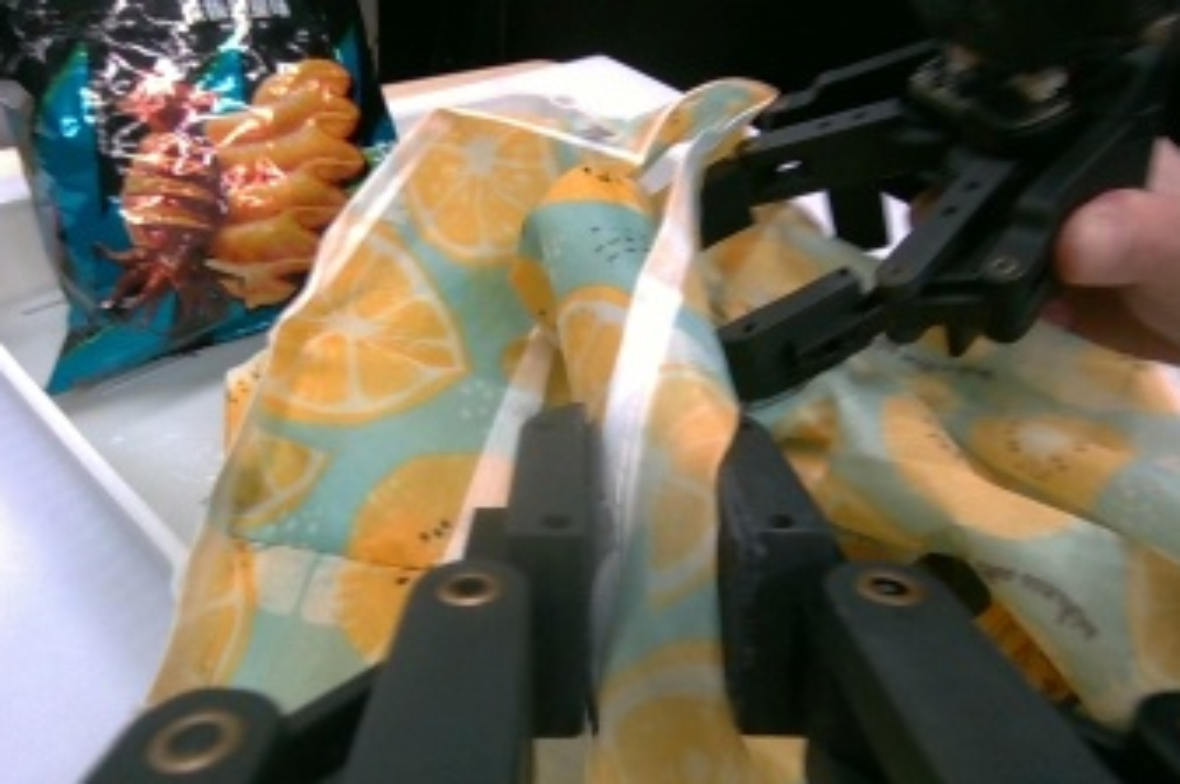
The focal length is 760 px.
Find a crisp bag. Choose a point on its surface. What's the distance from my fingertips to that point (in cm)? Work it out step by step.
Where the fingertips would meet: pixel (628, 470), depth ≈ 11.4 cm
Crisp bag: pixel (201, 113), depth ≈ 23.9 cm
Forward = object depth − fingertip depth = 23.9 − 11.4 = 12.5 cm
Right of the fingertips ≈ -12.4 cm
Down from the fingertips ≈ -10.5 cm
Straight-line distance = √(forward² + right² + down²) = √(12.5² + (-12.4)² + (-10.5)²) = 20.5 cm
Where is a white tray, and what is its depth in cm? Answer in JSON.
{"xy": [138, 428], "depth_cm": 24.8}
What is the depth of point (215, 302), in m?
0.254
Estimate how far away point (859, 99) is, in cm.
22.7
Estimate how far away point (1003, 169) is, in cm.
18.7
